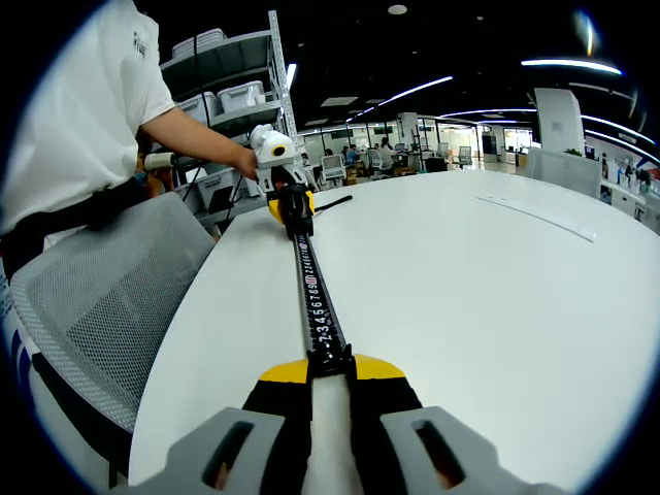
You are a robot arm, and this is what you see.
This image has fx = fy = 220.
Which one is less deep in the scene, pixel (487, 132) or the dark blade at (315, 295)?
Should be the dark blade at (315, 295).
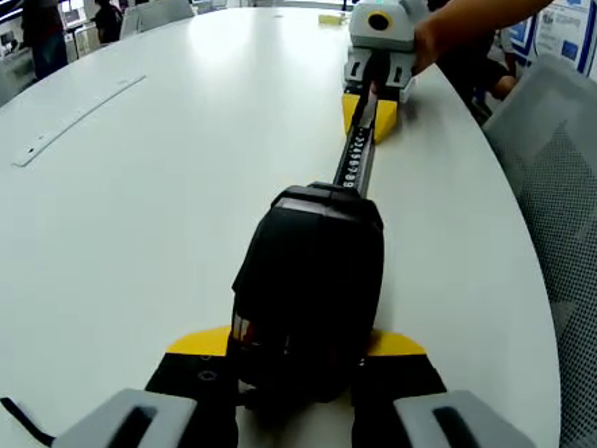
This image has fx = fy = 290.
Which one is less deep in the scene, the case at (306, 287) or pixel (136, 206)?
Should be the case at (306, 287).
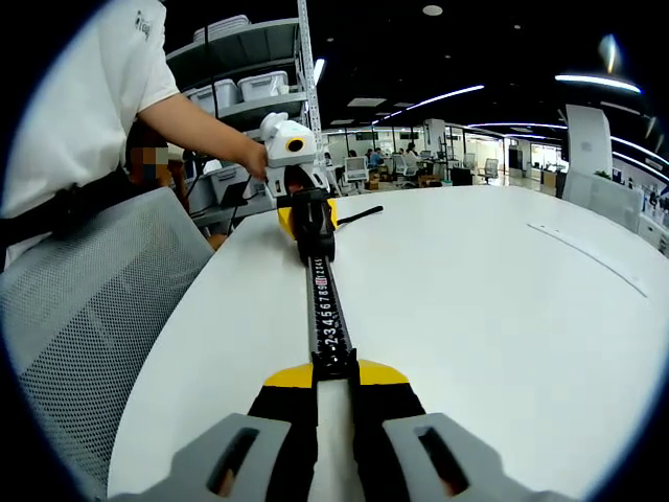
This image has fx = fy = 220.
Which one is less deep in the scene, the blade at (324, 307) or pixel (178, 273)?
Should be the blade at (324, 307).
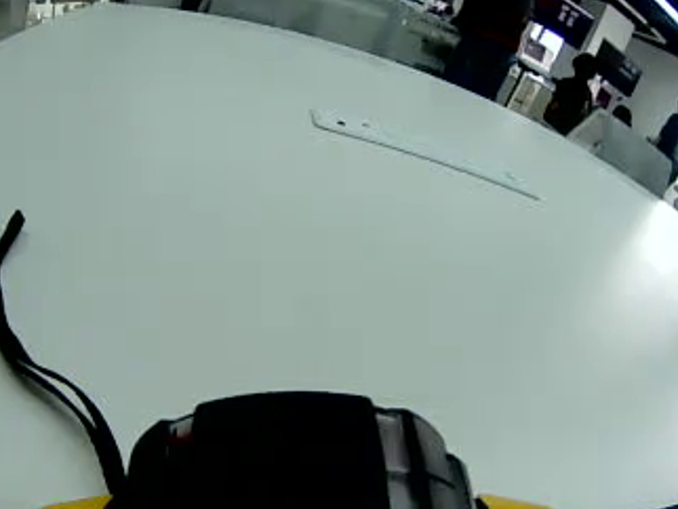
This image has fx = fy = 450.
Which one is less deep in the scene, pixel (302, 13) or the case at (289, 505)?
Should be the case at (289, 505).
